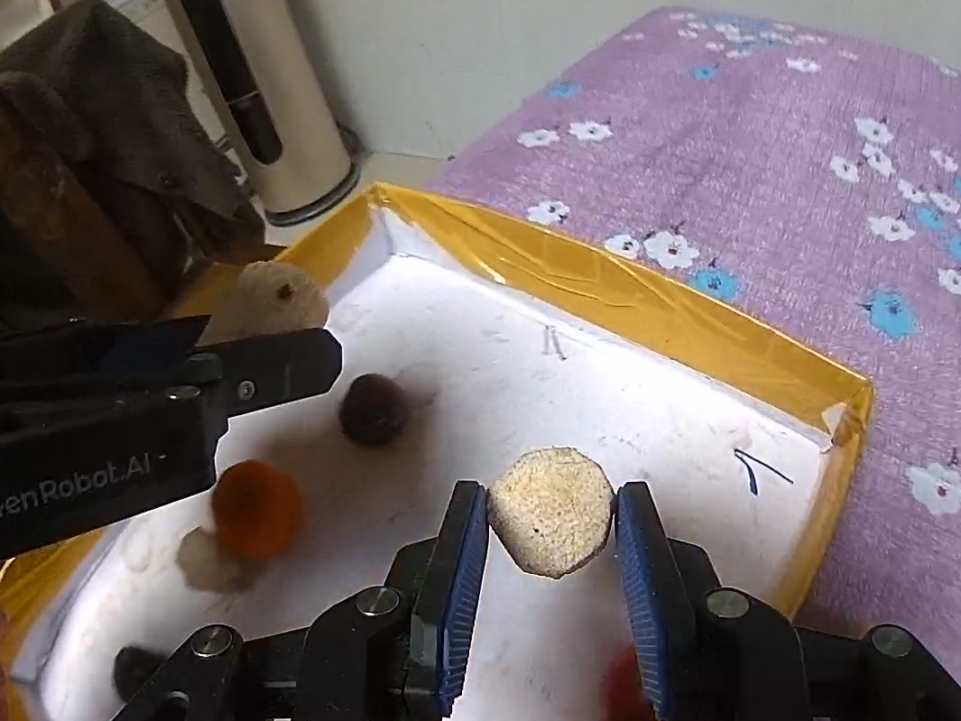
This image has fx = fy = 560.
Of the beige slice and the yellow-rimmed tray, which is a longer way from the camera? yellow-rimmed tray
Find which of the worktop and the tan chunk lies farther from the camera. worktop
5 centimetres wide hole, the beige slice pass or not Yes
